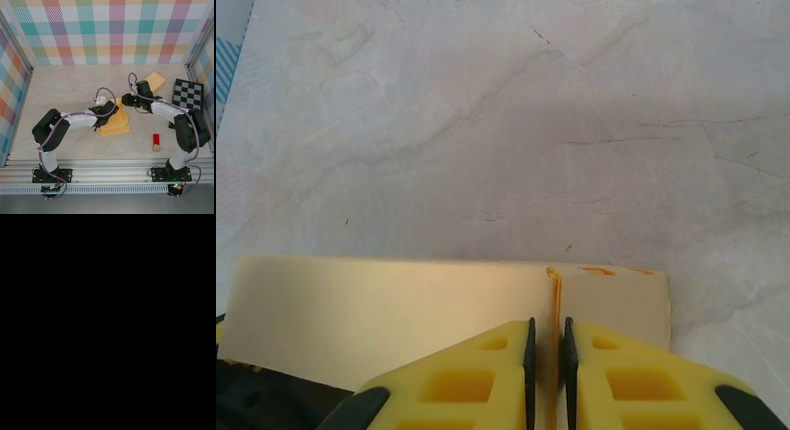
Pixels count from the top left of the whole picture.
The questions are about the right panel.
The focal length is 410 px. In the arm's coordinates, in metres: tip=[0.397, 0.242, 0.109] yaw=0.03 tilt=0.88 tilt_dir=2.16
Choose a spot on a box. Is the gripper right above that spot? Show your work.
Box: pixel (373, 314)
Where the gripper would land: (562, 341)
Offset right in the image ≈ -0.065 m
Offset up in the image ≈ 0.005 m
Image right, in the arm's axes = (cos(yaw), sin(yaw)) = (cos(0.03), sin(0.03)) = (1.000, 0.030)
Image up, in the arm's axes = (-sin(yaw), cos(yaw)) = (-0.030, 1.000)
Move = offset right × image right + offset up × image up = -0.065 × (1.000, 0.030) + 0.005 × (-0.030, 1.000) = (-0.065, 0.003) m
New position = tip + move = (0.397, 0.242) + (-0.065, 0.003) = (0.332, 0.245) m
Distance to move = √((-0.065)² + 0.003²) = 0.065 m
Lined up (within 0.02 m)? 0.065 ≥ 0.02, so no
